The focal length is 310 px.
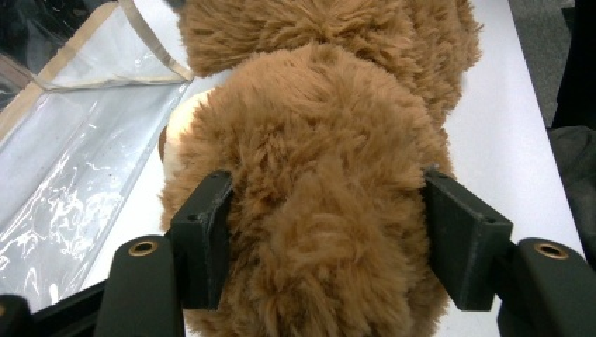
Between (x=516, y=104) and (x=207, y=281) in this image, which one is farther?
(x=516, y=104)

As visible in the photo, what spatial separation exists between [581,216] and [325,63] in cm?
26.9

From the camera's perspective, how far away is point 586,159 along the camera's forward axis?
0.944 ft

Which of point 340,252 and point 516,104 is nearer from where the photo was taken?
point 340,252

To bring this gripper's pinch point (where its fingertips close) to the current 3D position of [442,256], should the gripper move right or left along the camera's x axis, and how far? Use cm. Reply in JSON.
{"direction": "right", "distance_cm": 2.9}

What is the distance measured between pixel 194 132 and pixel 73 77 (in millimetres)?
359

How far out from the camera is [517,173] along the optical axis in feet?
0.612

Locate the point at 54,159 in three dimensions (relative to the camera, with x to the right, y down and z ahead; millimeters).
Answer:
(-236, -9, 292)

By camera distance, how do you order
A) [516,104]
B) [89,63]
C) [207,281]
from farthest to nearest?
[89,63] → [516,104] → [207,281]

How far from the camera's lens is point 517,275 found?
0.203 ft

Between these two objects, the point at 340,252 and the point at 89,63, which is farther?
the point at 89,63

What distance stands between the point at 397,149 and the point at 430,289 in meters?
0.041

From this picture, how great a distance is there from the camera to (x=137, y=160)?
26.6 cm

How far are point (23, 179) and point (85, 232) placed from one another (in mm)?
115

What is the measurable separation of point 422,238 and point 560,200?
0.474 ft

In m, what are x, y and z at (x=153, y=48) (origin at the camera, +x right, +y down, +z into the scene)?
(-0.126, -0.106, 0.266)

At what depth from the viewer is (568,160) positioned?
0.301 m

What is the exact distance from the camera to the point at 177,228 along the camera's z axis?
6.6 centimetres

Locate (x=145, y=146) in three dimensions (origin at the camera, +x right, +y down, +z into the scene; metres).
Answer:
(-0.137, -0.020, 0.273)

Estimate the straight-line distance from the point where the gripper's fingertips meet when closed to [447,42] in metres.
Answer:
0.097

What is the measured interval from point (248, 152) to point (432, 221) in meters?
0.055

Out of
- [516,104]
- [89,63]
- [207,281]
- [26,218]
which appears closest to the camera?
[207,281]

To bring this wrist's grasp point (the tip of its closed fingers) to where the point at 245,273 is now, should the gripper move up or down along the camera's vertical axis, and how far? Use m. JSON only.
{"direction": "down", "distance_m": 0.020}

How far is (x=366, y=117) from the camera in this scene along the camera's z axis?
0.088 meters

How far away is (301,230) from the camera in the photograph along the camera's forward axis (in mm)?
75

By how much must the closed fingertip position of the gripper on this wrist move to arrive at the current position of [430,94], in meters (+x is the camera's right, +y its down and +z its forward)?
(0.051, -0.041, 0.026)

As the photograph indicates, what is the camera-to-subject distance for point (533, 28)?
44.43 inches
